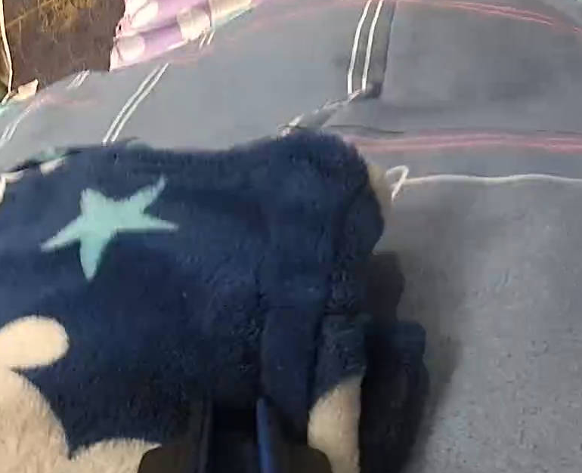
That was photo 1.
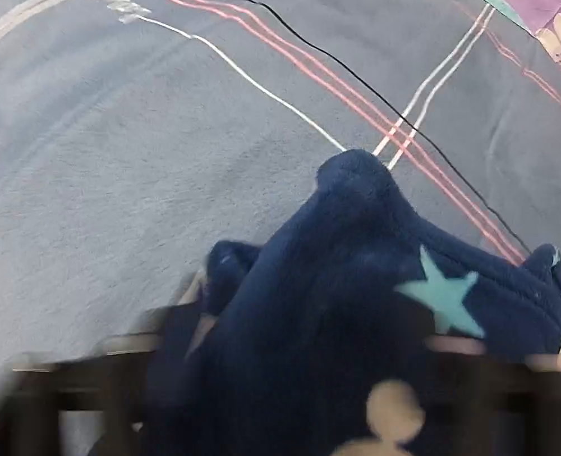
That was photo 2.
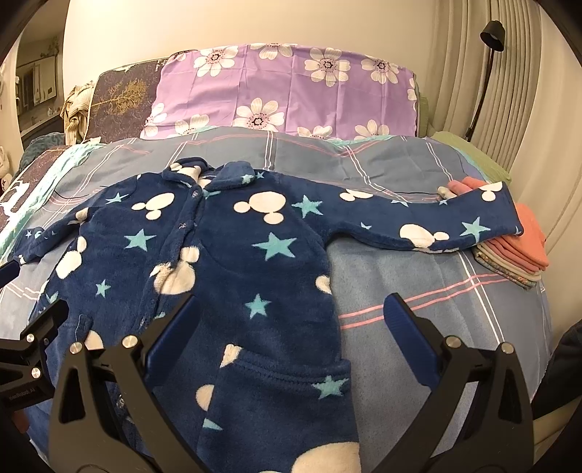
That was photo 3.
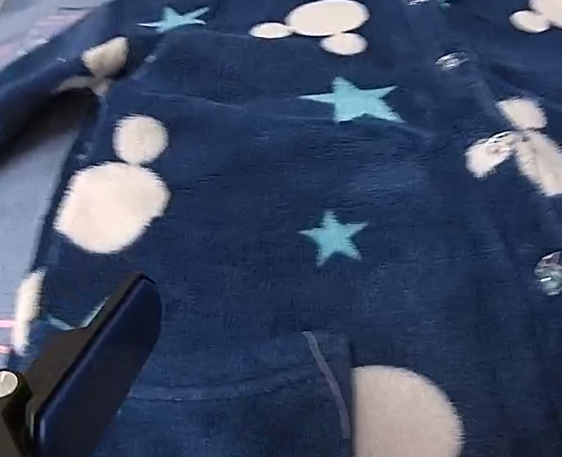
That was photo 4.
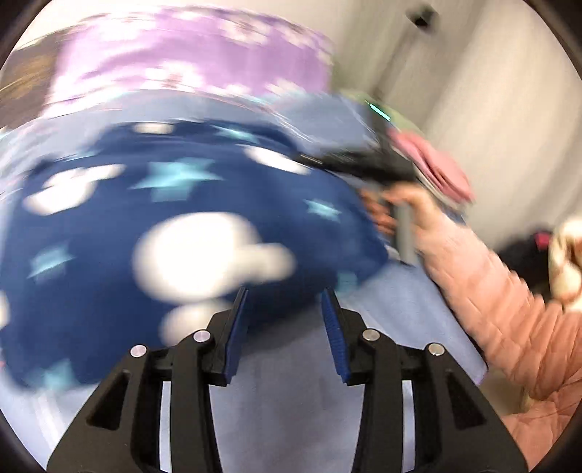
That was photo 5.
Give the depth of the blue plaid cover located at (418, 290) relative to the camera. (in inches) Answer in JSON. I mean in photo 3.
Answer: {"answer_in": 9.8}
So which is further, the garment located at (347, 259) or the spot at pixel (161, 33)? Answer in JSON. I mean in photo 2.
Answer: {"answer": "spot at pixel (161, 33)"}
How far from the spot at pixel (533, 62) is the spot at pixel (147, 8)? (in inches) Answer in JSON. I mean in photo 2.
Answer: {"answer_in": 20.7}
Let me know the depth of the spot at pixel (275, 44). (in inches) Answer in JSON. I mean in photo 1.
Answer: {"answer_in": 18.4}
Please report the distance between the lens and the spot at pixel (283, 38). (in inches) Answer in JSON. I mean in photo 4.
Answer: {"answer_in": 12.3}
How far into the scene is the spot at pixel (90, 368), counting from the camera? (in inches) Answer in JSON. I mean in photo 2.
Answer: {"answer_in": 2.7}
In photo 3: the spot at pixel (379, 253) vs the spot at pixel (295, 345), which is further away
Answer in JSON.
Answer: {"answer": "spot at pixel (379, 253)"}
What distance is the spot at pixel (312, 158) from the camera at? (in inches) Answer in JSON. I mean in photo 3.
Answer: {"answer_in": 27.6}
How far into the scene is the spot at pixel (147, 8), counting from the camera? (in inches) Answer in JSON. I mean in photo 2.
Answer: {"answer_in": 8.2}
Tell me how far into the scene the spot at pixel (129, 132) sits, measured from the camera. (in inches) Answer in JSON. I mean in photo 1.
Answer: {"answer_in": 19.7}
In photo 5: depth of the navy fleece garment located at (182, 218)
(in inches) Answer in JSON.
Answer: {"answer_in": 5.9}
